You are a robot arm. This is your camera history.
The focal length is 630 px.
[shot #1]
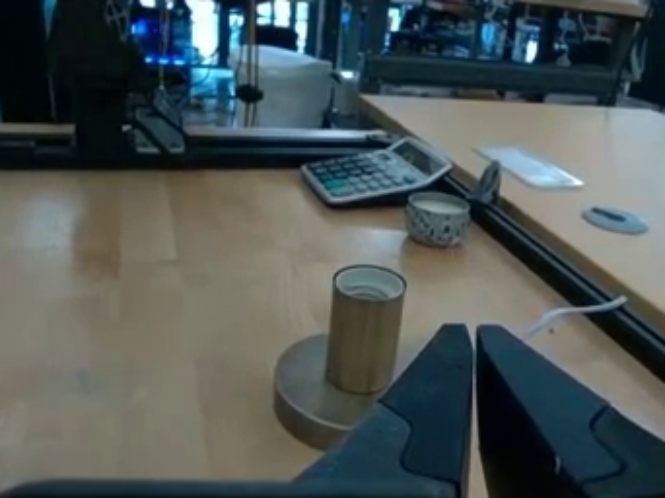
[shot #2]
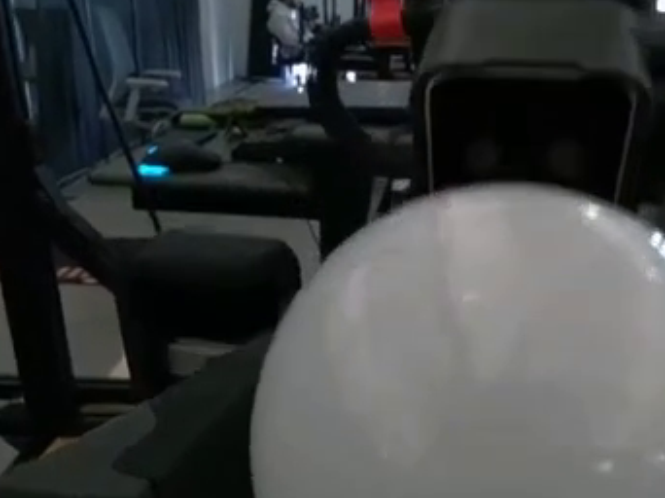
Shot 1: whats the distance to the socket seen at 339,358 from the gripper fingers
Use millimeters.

258

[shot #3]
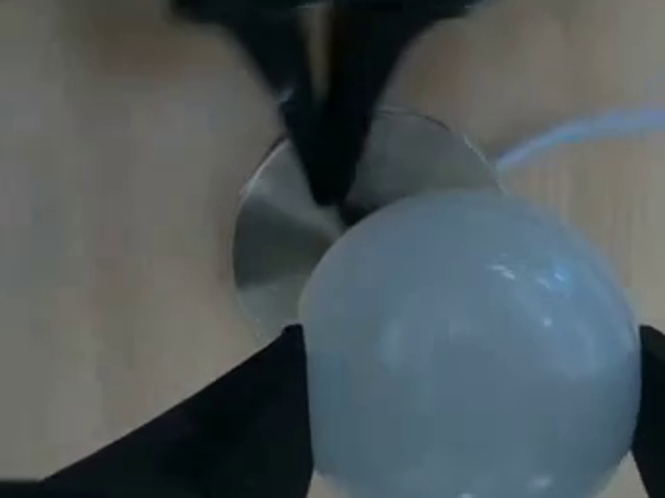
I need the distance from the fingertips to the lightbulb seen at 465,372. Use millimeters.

20

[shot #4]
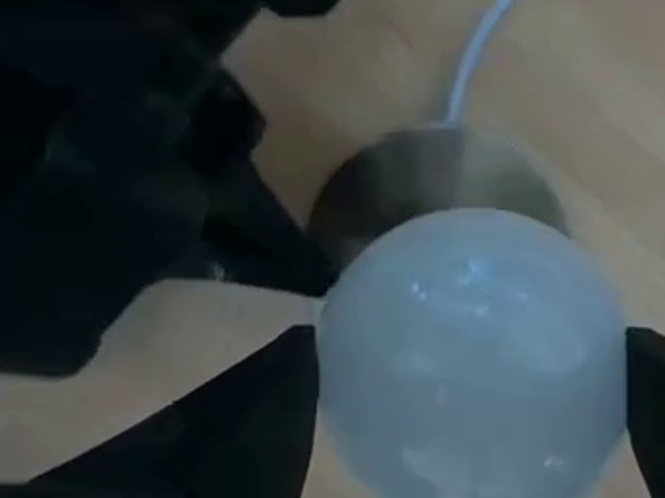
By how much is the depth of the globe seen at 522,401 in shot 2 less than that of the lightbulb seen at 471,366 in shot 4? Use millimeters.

42

